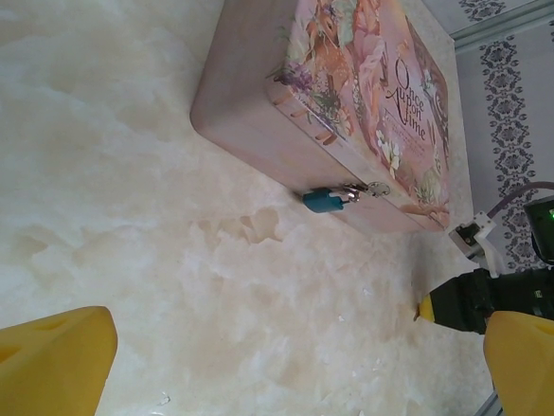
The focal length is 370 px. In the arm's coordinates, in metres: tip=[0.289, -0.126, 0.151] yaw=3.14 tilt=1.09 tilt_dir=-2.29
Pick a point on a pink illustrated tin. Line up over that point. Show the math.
Pink illustrated tin: pixel (323, 90)
Spot straight below the gripper: (73, 312)
Offset right in the picture: about 0.080 m
Offset up in the picture: about 0.123 m
Picture right, in the arm's axes = (cos(yaw), sin(yaw)) = (cos(3.14), sin(3.14)) = (-1.000, 0.002)
Picture up, in the arm's axes = (-sin(yaw), cos(yaw)) = (-0.002, -1.000)
Move = offset right * picture right + offset up * picture up = 0.080 * (-1.000, 0.002) + 0.123 * (-0.002, -1.000) = (-0.080, -0.123) m
New position = tip + move = (0.289, -0.126) + (-0.080, -0.123) = (0.209, -0.249) m
Length of the move = sqrt((-0.080)^2 + (-0.123)^2) = 0.147 m
Already lined up (within 0.02 m)? 0.147 >= 0.02, so no
